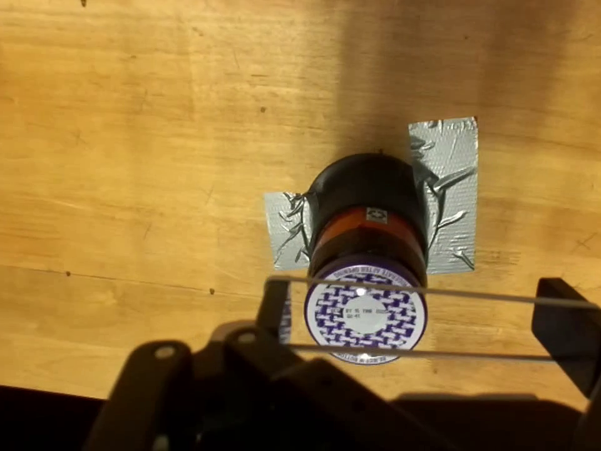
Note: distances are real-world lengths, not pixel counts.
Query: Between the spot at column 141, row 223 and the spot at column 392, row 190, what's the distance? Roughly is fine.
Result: The straight-line distance between the spot at column 141, row 223 and the spot at column 392, row 190 is 218 mm.
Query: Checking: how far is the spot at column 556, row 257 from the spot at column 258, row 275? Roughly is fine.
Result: The real-world distance between the spot at column 556, row 257 and the spot at column 258, row 275 is approximately 245 mm.
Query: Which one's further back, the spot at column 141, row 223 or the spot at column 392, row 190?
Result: Between the spot at column 141, row 223 and the spot at column 392, row 190, the more distant from the lens is the spot at column 141, row 223.
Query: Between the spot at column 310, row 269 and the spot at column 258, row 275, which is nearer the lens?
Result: The nearer to the camera, of the spot at column 258, row 275 and the spot at column 310, row 269, is the spot at column 310, row 269.
